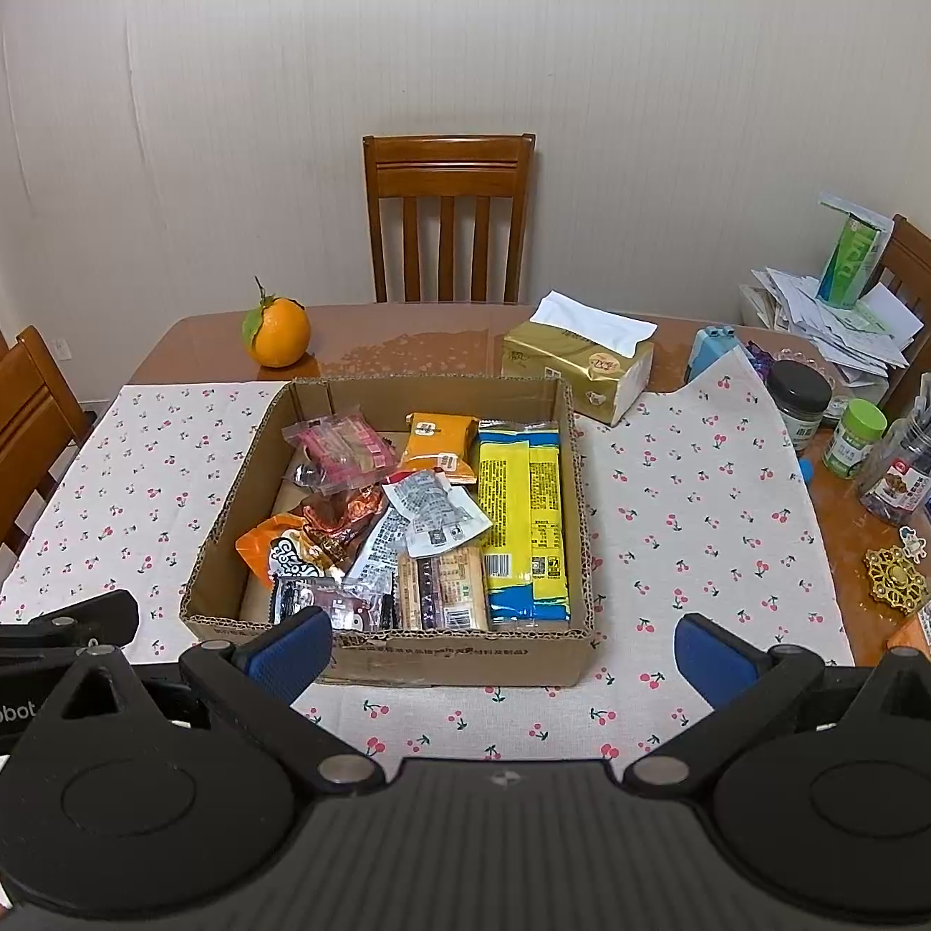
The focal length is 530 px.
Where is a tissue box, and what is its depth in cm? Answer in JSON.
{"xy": [604, 382], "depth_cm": 48.7}
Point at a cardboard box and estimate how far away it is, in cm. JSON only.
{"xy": [227, 602], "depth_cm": 33.5}
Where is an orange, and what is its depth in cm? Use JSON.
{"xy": [274, 331], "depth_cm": 53.3}
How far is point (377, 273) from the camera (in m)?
1.177
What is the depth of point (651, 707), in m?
0.334
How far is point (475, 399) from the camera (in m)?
0.467
